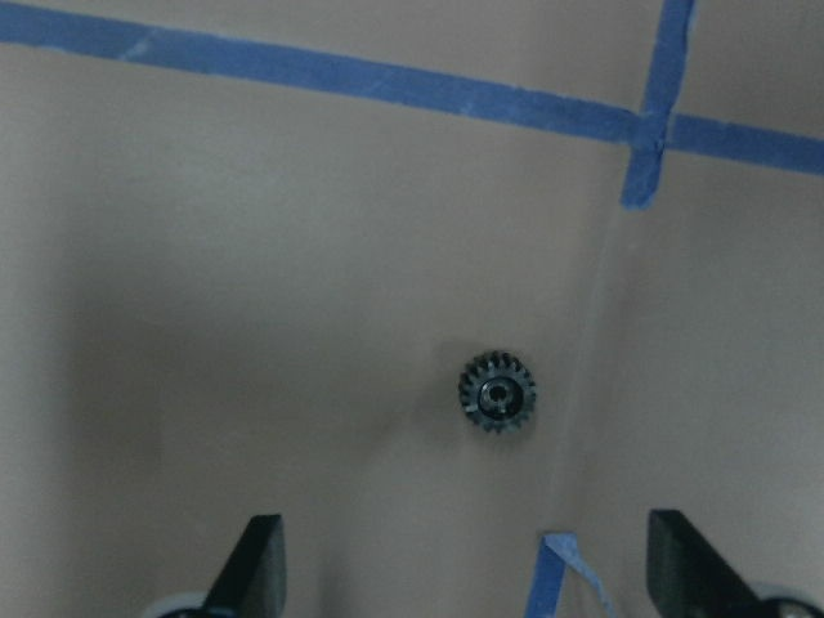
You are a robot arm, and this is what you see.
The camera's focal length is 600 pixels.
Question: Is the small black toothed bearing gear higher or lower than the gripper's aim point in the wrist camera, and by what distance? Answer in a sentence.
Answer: On the wrist cam picture, the small black toothed bearing gear is away from where the fingers aim, vertically, by 3.4 cm up.

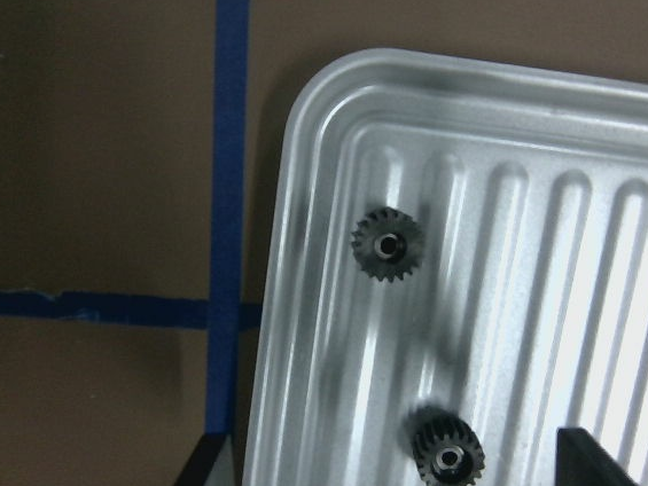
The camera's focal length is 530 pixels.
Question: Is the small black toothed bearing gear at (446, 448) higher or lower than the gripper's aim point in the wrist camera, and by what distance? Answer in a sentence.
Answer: On the wrist cam picture, the small black toothed bearing gear at (446, 448) is away from where the fingers aim, vertically, by 1.1 cm down.

